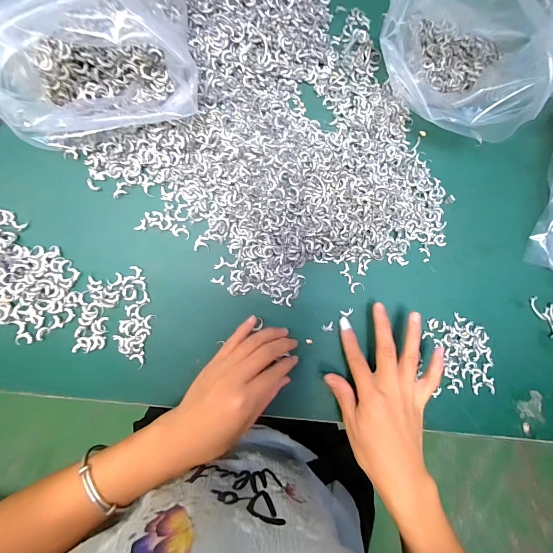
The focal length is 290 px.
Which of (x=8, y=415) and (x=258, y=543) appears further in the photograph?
(x=8, y=415)

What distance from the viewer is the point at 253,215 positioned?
321 mm

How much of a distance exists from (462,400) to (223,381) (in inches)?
10.28

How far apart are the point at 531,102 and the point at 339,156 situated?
0.18m

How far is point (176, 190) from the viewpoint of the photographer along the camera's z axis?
0.32 meters

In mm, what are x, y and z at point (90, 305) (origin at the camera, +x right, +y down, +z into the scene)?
(-186, 28, 312)

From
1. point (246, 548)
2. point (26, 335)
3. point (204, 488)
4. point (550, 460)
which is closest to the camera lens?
point (246, 548)

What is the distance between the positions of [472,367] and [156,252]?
1.207ft

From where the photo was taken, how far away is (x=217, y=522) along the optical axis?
0.22m

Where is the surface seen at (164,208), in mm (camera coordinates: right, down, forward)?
(-118, -74, 321)

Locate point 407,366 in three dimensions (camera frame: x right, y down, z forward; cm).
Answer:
(12.8, 8.6, 28.0)

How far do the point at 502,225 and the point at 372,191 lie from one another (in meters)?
0.17

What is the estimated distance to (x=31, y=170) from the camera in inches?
12.58

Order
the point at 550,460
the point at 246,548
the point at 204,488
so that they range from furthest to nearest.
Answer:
the point at 550,460 > the point at 204,488 > the point at 246,548

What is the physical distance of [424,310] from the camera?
1.059ft

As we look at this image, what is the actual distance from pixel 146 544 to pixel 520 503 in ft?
4.71

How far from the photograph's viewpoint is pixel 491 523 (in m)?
1.03

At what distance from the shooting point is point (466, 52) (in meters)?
0.33

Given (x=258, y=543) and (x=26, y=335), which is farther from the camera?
(x=26, y=335)

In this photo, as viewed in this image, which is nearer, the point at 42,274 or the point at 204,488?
the point at 204,488

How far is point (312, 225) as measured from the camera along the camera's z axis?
313mm

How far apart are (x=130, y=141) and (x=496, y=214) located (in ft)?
1.40

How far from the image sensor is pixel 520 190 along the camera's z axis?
0.33 m
